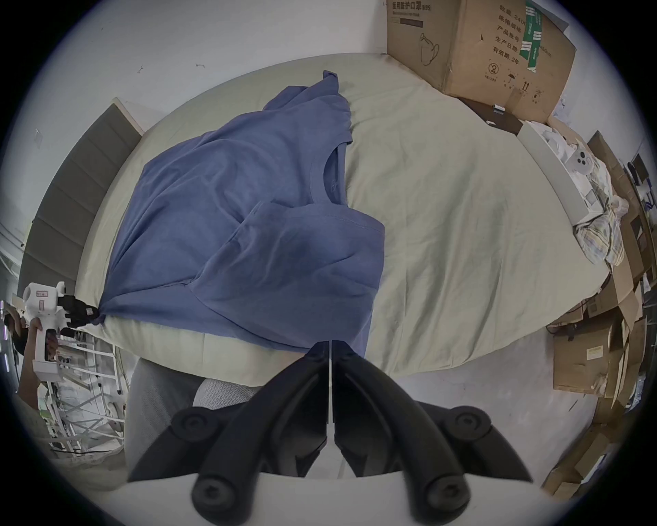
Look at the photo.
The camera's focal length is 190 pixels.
### Who is nearer to the camera, the spot at (x=219, y=373) or the spot at (x=216, y=229)?
the spot at (x=219, y=373)

### As seen in the photo, which lies farther from the camera: the spot at (x=398, y=400) or the spot at (x=277, y=179)?
the spot at (x=277, y=179)

### How far back from the lens is the spot at (x=468, y=155)? Report lengths in centimeters.
about 25.2cm

### Tell me the distance from the camera to the spot at (x=319, y=108). Report lengths in centimeters.
about 31.3cm

### Can you tell how far the spot at (x=444, y=259) is from the camera? Report lengths in centimeters.
about 19.8cm

